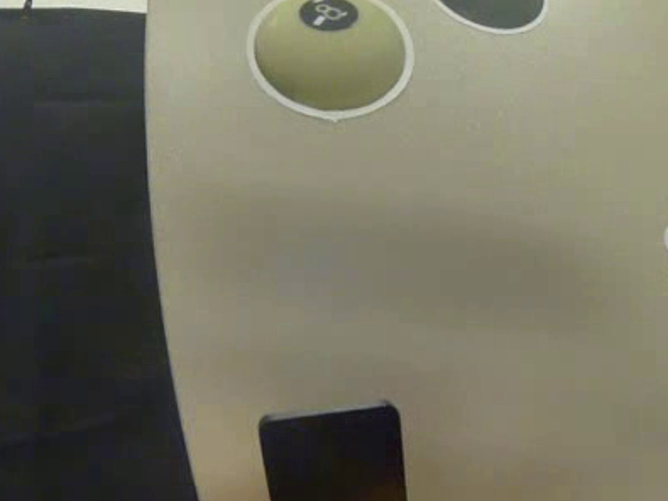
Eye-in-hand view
The surface at [173, 241] appears at a camera distance of 12.7 centimeters.
Checking the surface at [92, 337] against the surface at [276, 232], the farther from the camera turns out to be the surface at [92, 337].
The distance from the camera to the surface at [219, 281] is 12.9 centimeters.
The depth at the surface at [279, 46] is 14.0 centimeters.
From the viewpoint of this photo, the surface at [514, 143] is 15.0 centimeters away.
The distance from the camera to the surface at [366, 356] is 13.6 centimeters.
The vector from the surface at [173, 241] to the surface at [366, 356] has a length of 5.9 centimeters.
